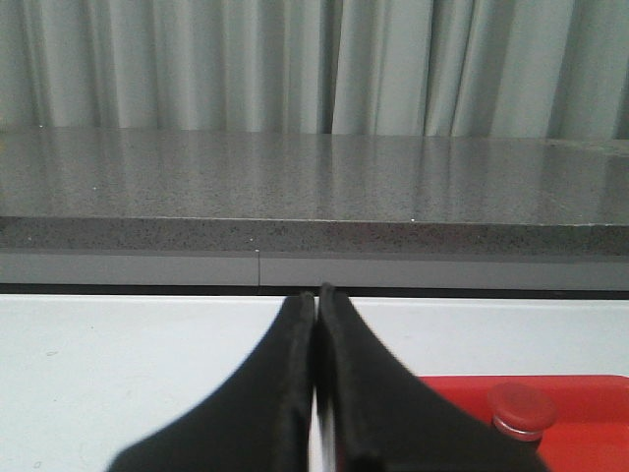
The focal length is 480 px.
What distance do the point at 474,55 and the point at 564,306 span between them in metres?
0.611

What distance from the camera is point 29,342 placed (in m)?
0.476

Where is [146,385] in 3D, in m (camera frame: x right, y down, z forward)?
(-0.146, 0.149, 0.420)

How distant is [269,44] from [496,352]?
0.767 meters

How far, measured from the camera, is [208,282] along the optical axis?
0.577m

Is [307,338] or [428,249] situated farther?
[428,249]

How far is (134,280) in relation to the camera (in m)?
0.572

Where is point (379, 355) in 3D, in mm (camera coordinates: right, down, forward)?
(11, 25, 84)

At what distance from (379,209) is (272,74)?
560 millimetres

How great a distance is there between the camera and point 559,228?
550 mm

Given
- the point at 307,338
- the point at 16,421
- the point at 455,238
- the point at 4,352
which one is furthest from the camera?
the point at 455,238

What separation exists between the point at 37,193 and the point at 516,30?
2.991ft

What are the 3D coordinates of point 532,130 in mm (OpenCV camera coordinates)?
(461, -178, 1031)

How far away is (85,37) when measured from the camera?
102.9 centimetres

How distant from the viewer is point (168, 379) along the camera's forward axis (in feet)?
1.409

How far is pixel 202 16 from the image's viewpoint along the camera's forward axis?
0.987 metres

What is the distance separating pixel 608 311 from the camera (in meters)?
0.551

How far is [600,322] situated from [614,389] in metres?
0.166

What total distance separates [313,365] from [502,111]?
3.459ft

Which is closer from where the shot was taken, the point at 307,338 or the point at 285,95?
the point at 307,338

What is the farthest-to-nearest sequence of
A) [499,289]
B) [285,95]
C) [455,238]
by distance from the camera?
[285,95], [499,289], [455,238]

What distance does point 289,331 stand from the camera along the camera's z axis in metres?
0.095
